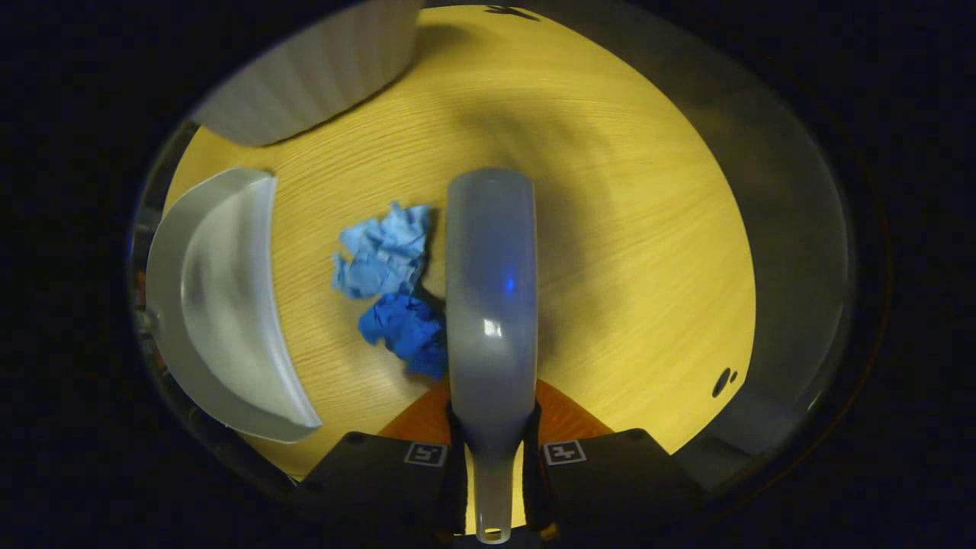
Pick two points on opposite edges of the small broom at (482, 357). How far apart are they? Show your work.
Real size ≈ 3.5 cm
Endpoints: (448, 358), (536, 357)
Size in pixels = √((536 - 448)² + (358 - 357)²) = 88 px
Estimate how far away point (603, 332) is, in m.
0.16
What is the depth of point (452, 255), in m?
0.09
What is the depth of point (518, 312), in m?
0.09
